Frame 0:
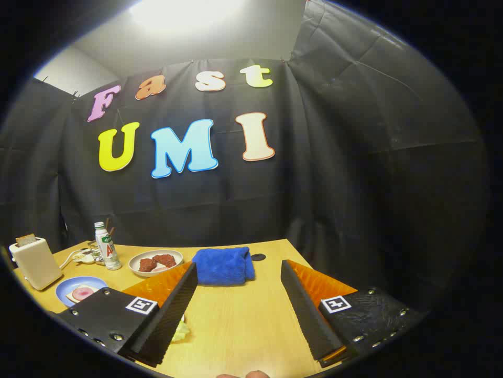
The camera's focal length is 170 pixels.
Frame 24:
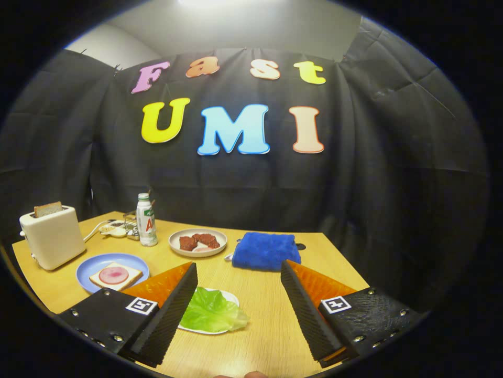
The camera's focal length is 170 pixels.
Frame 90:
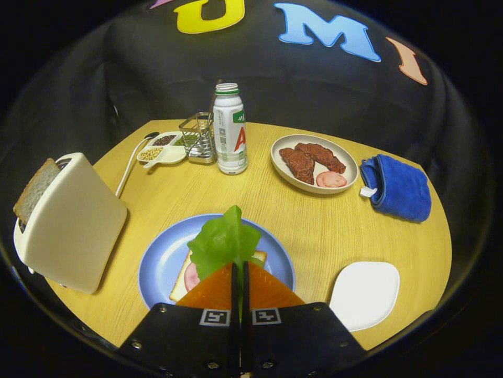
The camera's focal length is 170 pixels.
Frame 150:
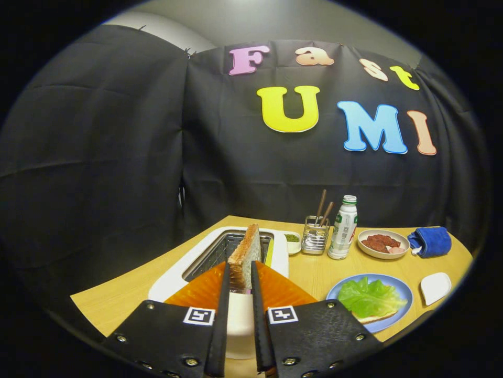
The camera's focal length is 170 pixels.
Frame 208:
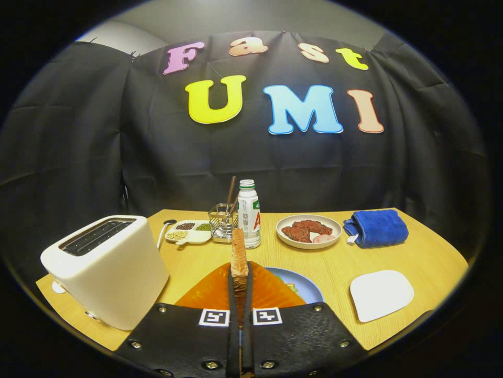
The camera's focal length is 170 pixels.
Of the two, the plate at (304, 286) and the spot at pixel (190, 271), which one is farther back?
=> The spot at pixel (190, 271)
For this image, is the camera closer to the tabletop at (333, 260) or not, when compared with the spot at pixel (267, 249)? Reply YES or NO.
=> YES
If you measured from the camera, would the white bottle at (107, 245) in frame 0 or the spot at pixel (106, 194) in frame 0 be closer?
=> The white bottle at (107, 245) in frame 0
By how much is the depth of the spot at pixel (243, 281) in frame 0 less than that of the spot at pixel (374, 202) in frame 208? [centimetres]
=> 36.6cm
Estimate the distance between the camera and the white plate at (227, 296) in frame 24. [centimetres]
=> 26.7cm
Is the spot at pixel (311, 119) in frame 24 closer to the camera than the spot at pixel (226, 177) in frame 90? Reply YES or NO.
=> NO
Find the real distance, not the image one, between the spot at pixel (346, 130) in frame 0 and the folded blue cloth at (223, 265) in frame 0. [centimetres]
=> 72.3cm
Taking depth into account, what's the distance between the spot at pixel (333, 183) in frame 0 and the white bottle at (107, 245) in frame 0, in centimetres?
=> 93.9cm
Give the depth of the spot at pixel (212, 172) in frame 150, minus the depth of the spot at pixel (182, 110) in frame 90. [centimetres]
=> 23.2cm
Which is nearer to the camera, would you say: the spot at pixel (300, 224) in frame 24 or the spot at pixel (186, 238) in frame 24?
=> The spot at pixel (186, 238) in frame 24
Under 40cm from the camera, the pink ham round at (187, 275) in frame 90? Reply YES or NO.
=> YES
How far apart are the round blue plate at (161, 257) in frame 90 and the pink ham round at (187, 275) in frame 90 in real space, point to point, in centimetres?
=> 5.3cm
